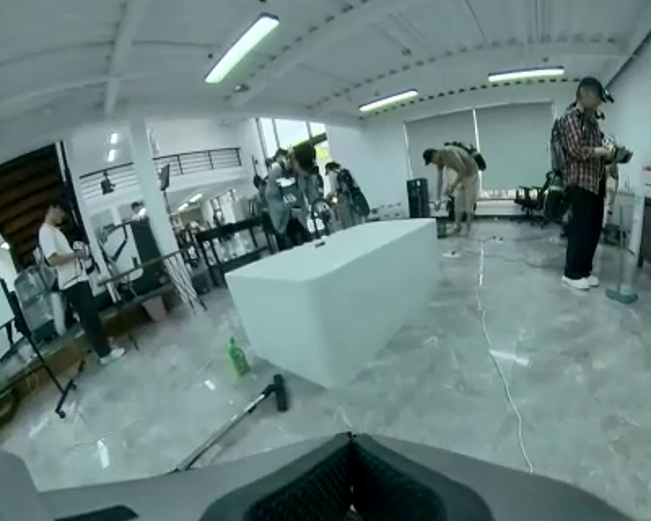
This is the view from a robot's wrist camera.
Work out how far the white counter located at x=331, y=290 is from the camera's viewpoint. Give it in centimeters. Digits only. 98.0
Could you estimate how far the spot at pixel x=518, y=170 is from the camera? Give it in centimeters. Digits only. 403.9
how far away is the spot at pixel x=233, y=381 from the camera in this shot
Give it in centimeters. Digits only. 131.2
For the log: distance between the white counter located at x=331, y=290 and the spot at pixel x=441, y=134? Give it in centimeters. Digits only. 542.7
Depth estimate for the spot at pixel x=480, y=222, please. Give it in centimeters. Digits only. 457.9
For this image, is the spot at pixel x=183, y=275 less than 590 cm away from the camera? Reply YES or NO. YES
